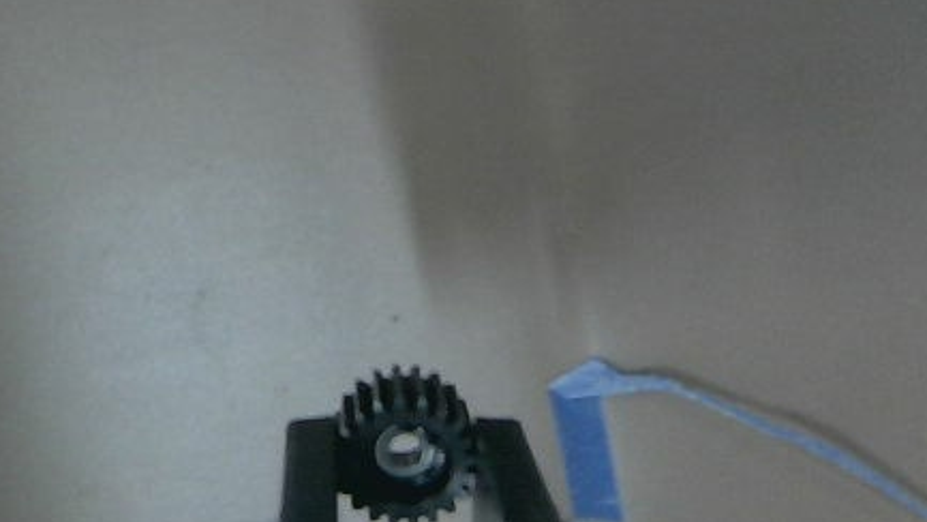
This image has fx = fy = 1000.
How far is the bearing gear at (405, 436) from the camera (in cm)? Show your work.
Physical span ≈ 2.2 cm
Edges: (405, 373), (405, 518)
Apparent span = 518 − 373 = 145 px
Distance = focal length × physical span / apparent span = 1000 × 2.2 / 145 = 15.2 cm
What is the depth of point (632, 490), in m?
0.204
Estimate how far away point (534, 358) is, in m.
0.202
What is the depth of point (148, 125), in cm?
20.5
